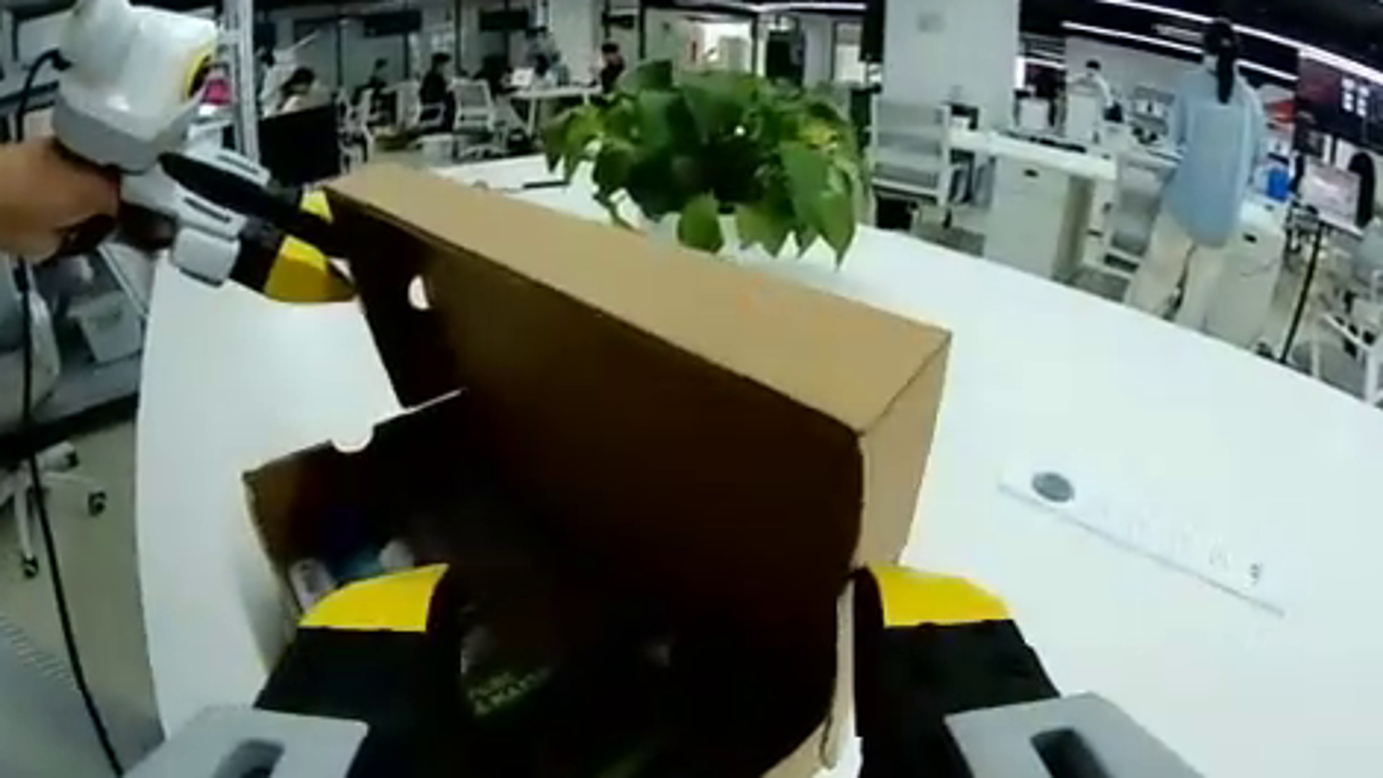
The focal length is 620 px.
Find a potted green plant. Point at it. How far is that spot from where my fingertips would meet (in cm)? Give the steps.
Where the fingertips would meet: pixel (703, 554), depth ≈ 12.8 cm
Potted green plant: pixel (744, 160), depth ≈ 62.3 cm
Ahead = object depth − fingertip depth = 62.3 − 12.8 = 49.5 cm
Right of the fingertips ≈ 8.4 cm
Down from the fingertips ≈ -20.2 cm
Straight-line distance = √(ahead² + right² + down²) = √(49.5² + 8.4² + (-20.2)²) = 54.1 cm
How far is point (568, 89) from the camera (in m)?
5.780
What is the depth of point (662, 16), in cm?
578.5
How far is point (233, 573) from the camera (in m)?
0.318
